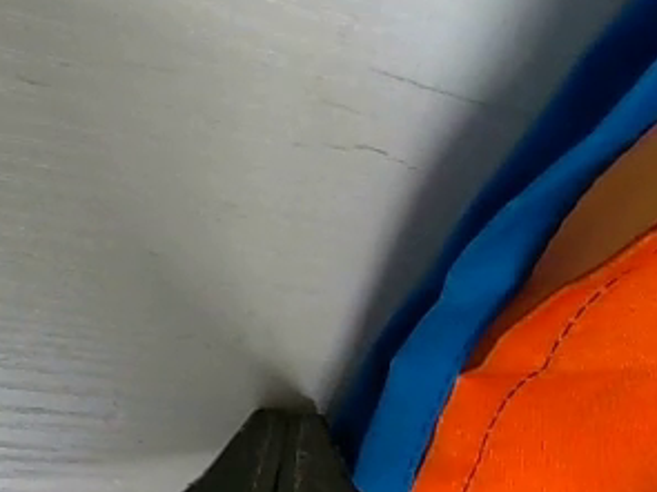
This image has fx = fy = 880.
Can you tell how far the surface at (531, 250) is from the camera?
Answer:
approximately 4.8 inches
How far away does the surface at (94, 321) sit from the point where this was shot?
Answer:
approximately 4.8 inches
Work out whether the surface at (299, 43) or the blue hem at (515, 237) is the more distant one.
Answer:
the blue hem at (515, 237)
